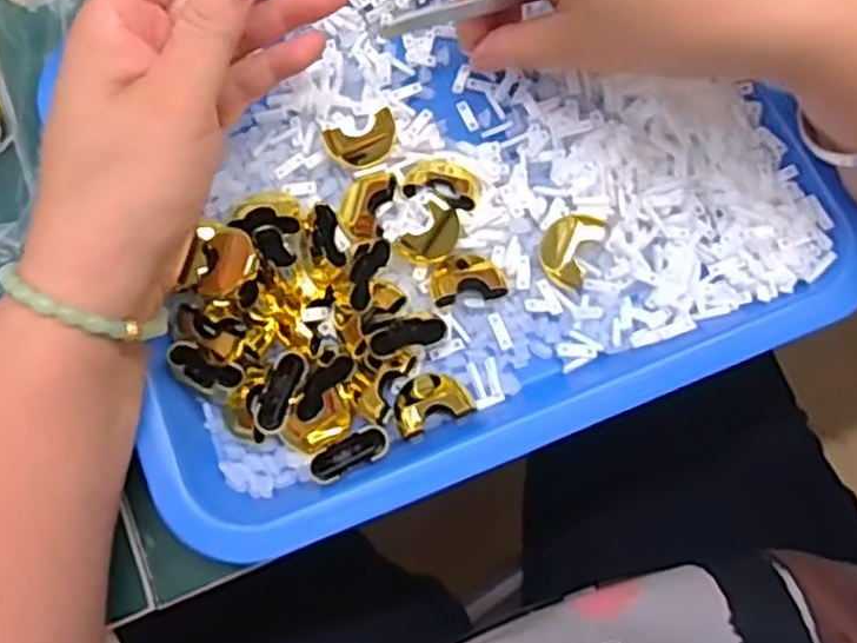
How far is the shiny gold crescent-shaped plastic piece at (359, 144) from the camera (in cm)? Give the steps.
Edges: (327, 151), (396, 126)
Actual size ≈ 3.0 cm
Apparent size = sqrt((396 - 327)^2 + (151 - 126)^2) = 73 px
Focal length ≈ 790 px
Distance from the camera = focal length * actual size / apparent size = 790 * 3.0 / 73 = 32.5 cm
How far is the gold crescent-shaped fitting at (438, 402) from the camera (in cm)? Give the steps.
Edges: (394, 420), (467, 391)
Actual size ≈ 3.0 cm
Apparent size = sqrt((467 - 394)^2 + (420 - 391)^2) = 79 px
Distance from the camera = focal length * actual size / apparent size = 790 * 3.0 / 79 = 30.0 cm
